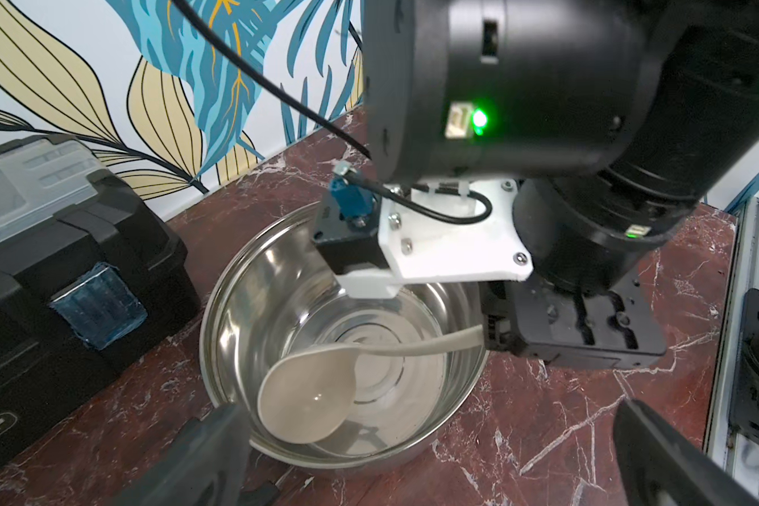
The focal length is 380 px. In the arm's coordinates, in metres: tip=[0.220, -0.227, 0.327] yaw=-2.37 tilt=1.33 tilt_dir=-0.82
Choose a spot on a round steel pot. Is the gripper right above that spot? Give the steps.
Round steel pot: at (281, 306)
Spot straight below the gripper: below the image
Gap right in the image ≈ -0.149 m
Gap up in the image ≈ 0.208 m
Image right, in the arm's axes = (cos(yaw), sin(yaw)) = (cos(-2.37), sin(-2.37)) = (-0.717, -0.697)
Image up, in the arm's axes = (-sin(yaw), cos(yaw)) = (0.697, -0.717)
Move = gap right × image right + gap up × image up = -0.149 × (-0.717, -0.697) + 0.208 × (0.697, -0.717) = (0.252, -0.045) m
Goal = tip + move = (0.220, -0.227) + (0.252, -0.045) = (0.472, -0.272) m
Length of the move = √(0.252² + (-0.045)²) = 0.256 m
Lined up (within 0.02 m)? 0.256 ≥ 0.02, so no
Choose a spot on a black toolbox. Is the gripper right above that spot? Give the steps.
Black toolbox: at (23, 242)
Spot straight below the gripper: below the image
Gap right in the image ≈ -0.321 m
Gap up in the image ≈ 0.175 m
Image right, in the arm's axes = (cos(yaw), sin(yaw)) = (cos(-2.37), sin(-2.37)) = (-0.717, -0.697)
Image up, in the arm's axes = (-sin(yaw), cos(yaw)) = (0.697, -0.717)
Move = gap right × image right + gap up × image up = -0.321 × (-0.717, -0.697) + 0.175 × (0.697, -0.717) = (0.352, 0.098) m
Goal = tip + move = (0.220, -0.227) + (0.352, 0.098) = (0.572, -0.129) m
Length of the move = √(0.352² + 0.098²) = 0.365 m
Lined up (within 0.02 m)? 0.365 ≥ 0.02, so no
